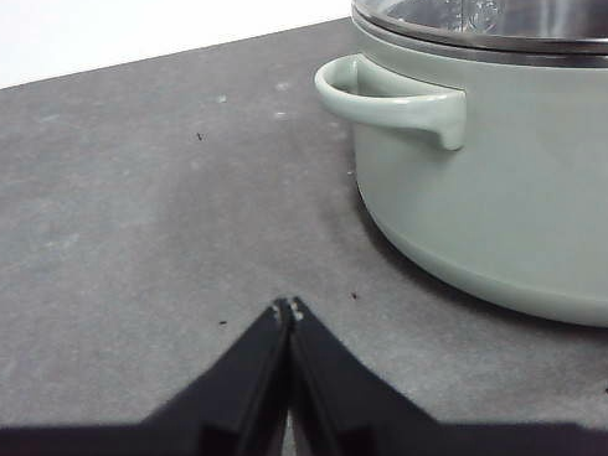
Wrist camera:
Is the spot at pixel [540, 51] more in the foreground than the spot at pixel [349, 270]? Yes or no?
yes

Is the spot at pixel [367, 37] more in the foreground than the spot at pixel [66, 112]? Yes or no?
yes

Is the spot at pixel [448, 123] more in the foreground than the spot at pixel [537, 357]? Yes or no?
yes

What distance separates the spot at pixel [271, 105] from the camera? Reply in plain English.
It's roughly 54.2 cm from the lens.

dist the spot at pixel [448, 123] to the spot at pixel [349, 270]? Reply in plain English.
About 12.9 cm, straight-line.

